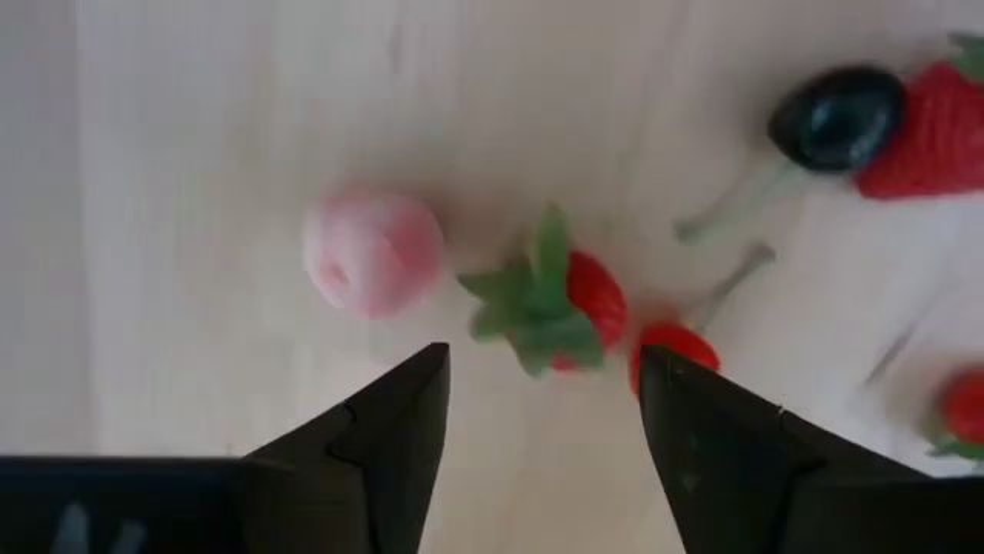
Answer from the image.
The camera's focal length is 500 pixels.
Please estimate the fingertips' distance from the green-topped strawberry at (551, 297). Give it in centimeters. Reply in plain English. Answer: roughly 2.4 cm
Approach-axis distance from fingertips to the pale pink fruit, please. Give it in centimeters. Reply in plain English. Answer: Roughly 1.2 cm ahead of the tips.
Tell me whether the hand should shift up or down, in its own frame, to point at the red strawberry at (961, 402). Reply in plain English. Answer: Go down.
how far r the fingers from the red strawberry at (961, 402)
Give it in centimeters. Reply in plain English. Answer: That's about 14.5 cm.
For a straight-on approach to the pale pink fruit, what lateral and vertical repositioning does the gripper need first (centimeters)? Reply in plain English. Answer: Jog 3.8 cm left and 2.5 cm up.
